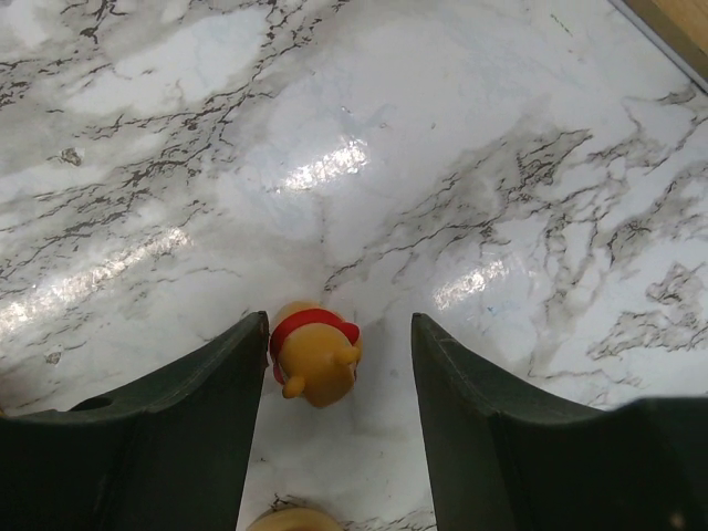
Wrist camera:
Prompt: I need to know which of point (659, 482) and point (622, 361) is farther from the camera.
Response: point (622, 361)

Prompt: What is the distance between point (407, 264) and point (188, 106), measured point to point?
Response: Looks like 4.0 inches.

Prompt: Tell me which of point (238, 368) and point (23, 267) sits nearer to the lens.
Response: Going with point (238, 368).

